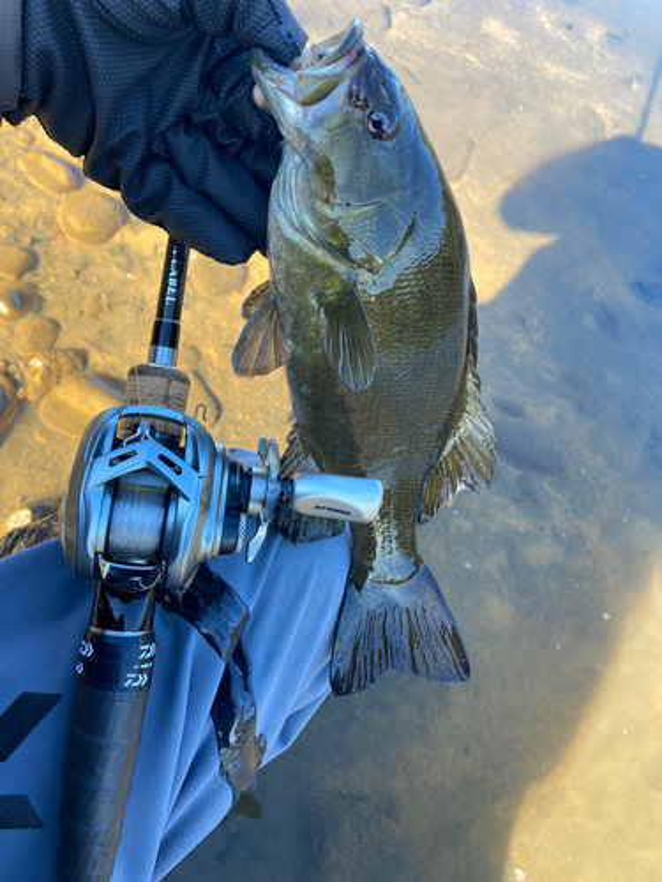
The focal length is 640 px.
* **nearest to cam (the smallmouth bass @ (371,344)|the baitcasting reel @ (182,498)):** The baitcasting reel.
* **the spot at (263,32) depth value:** 26.5 cm.
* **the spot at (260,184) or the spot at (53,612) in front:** The spot at (53,612).
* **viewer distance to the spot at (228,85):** 29.2 cm.
